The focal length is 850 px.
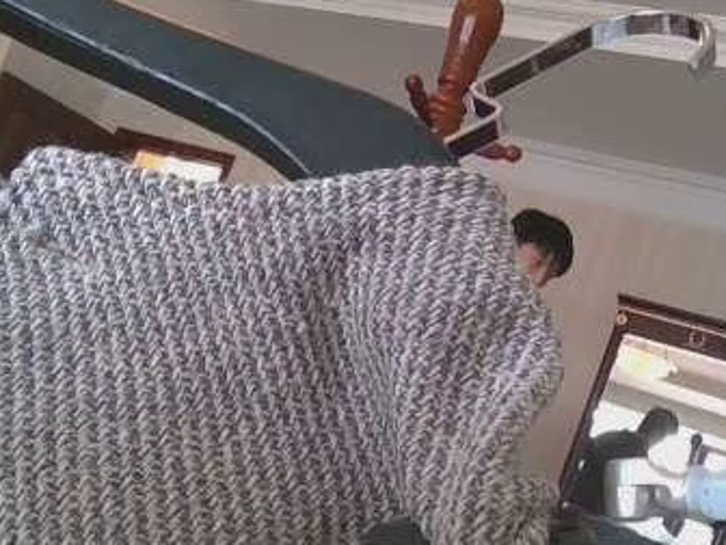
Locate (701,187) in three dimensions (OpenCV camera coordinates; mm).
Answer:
(1496, -377, 3676)

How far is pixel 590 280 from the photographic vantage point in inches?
148.28

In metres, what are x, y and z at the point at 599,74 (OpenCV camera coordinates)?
(0.888, -0.736, 3.176)

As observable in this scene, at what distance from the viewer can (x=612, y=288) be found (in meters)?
3.711

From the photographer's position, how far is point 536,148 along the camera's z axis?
13.331 feet

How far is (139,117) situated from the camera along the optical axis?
5.335m

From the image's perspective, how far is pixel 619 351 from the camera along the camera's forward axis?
11.635 feet

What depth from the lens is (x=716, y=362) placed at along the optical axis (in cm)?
335.6

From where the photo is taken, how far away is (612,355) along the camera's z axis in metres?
3.561

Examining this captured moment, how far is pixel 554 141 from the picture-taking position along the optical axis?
3.960 m

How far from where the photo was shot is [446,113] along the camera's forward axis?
1.439m
